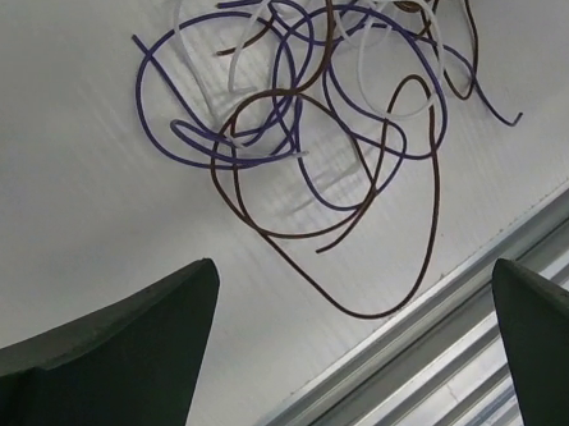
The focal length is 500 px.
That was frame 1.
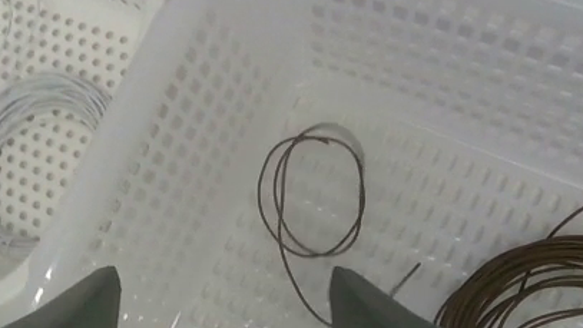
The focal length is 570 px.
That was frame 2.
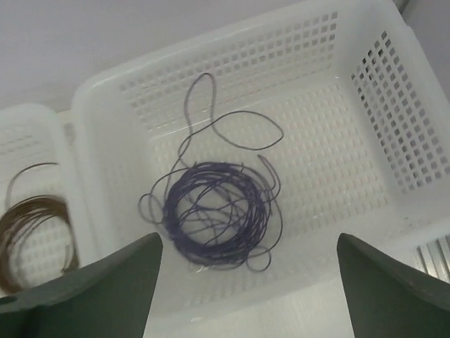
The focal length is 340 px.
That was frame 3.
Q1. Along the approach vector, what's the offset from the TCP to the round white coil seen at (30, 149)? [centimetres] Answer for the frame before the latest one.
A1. 20.2 cm.

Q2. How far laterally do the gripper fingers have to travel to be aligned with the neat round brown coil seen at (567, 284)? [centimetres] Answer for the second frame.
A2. Right by 17.4 cm.

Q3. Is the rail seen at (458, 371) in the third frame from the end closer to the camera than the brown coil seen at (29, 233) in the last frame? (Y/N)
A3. Y.

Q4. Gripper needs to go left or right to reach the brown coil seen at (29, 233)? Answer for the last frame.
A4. Left.

